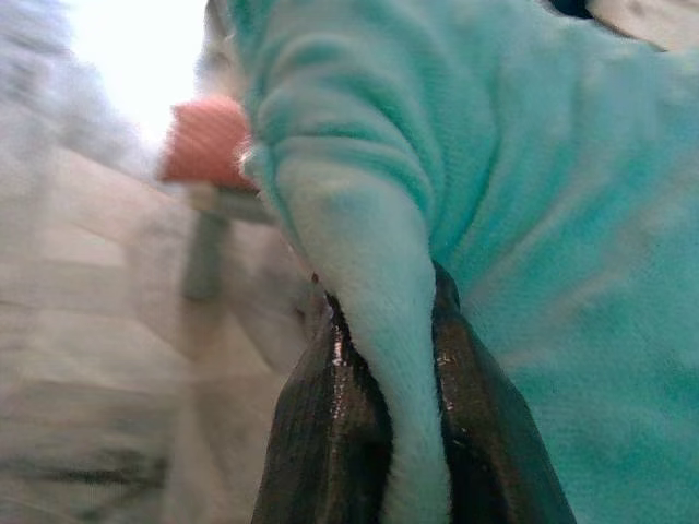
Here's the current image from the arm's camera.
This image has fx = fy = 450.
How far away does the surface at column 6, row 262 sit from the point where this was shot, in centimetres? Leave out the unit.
97.0
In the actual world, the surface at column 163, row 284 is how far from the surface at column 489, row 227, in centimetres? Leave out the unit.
106.1
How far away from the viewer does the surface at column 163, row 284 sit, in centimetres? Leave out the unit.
105.1
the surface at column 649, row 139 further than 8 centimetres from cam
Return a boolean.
true
